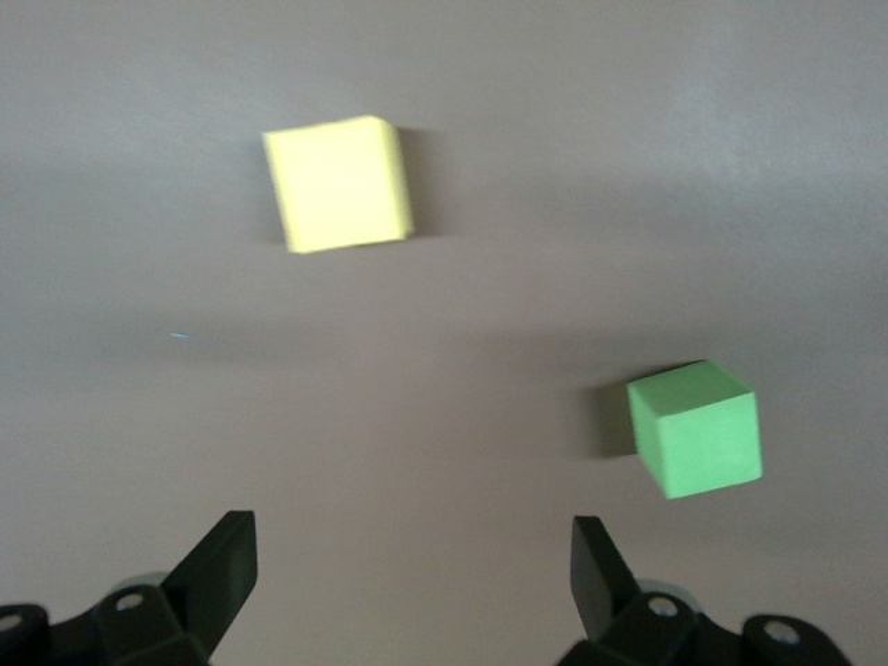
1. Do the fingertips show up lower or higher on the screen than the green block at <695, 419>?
lower
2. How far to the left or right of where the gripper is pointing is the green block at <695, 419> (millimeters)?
right 158 millimeters
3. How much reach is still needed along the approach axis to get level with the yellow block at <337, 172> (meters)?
0.130 meters
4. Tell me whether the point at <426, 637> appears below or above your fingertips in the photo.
below
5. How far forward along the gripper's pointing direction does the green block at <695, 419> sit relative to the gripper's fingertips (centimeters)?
15.7 centimeters
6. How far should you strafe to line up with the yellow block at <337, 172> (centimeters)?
left 4.8 centimeters
